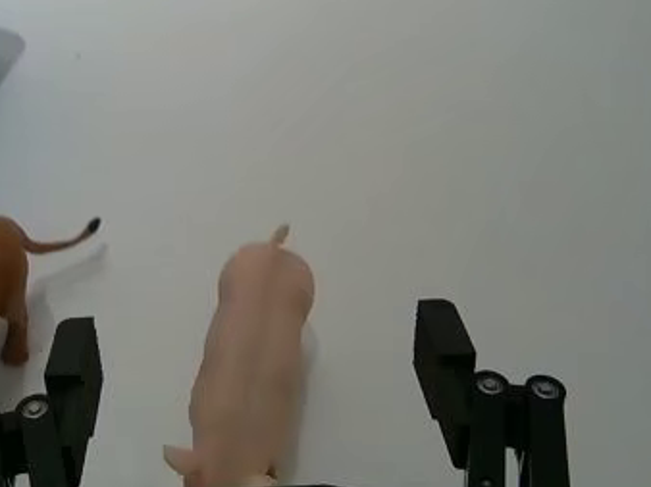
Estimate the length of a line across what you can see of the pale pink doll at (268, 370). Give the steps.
Physical size ≈ 3.0 cm
Edge pixels: (205, 350), (303, 381)
Apparent size = √((303 - 205)² + (381 - 350)²) = 103 px
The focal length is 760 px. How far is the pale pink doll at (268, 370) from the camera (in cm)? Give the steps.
Depth = focal length × physical size / apparent size = 760 × 3.0 / 103 = 22.1 cm
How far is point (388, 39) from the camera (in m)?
0.392
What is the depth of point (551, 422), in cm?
14.3
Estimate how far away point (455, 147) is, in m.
0.338
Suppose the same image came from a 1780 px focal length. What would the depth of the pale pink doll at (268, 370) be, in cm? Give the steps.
Depth = focal length × physical size / apparent size = 1780 × 3.0 / 103 = 51.8 cm
